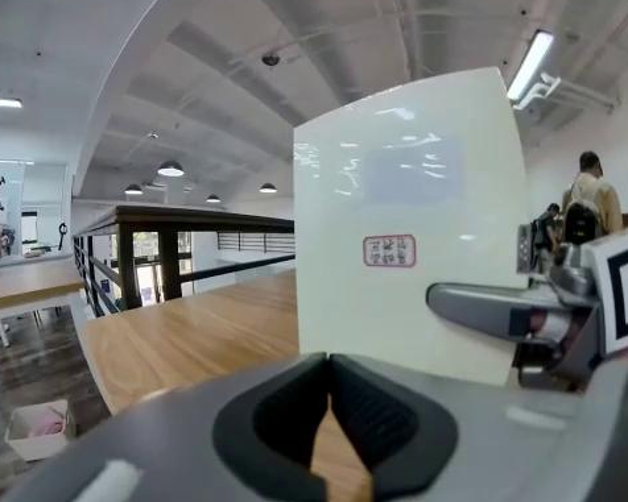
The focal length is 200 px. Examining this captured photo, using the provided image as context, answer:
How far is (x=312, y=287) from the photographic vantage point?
0.236m

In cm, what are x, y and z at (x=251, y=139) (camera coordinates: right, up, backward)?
(-163.3, 290.6, -467.5)

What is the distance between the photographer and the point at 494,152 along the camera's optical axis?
0.368 feet

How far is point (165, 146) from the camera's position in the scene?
4128 millimetres

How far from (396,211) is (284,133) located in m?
5.472

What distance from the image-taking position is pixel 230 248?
264.73 inches

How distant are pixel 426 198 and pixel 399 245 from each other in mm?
50

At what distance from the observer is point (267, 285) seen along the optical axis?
2.187ft

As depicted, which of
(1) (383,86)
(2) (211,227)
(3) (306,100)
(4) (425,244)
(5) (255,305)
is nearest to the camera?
(4) (425,244)

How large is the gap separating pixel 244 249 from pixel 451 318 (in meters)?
6.965

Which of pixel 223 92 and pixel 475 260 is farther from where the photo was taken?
pixel 223 92

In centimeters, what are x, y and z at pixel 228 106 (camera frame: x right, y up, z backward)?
(-173.9, 294.3, -337.1)

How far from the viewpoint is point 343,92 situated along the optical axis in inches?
118.58

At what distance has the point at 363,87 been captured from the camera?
9.366ft

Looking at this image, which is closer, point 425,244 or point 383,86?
point 425,244

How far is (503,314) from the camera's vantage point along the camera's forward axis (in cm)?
9.2

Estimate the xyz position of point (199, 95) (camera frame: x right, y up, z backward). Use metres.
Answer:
(-2.148, 2.911, -2.899)

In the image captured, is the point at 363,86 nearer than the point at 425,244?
No

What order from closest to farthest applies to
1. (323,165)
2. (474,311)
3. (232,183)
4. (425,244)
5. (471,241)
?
(474,311) < (471,241) < (425,244) < (323,165) < (232,183)

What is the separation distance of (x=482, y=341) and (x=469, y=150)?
6.12 inches

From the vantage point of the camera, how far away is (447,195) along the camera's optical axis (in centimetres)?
14.7

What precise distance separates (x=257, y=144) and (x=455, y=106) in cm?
580.5

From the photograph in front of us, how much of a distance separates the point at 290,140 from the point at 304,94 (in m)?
1.874
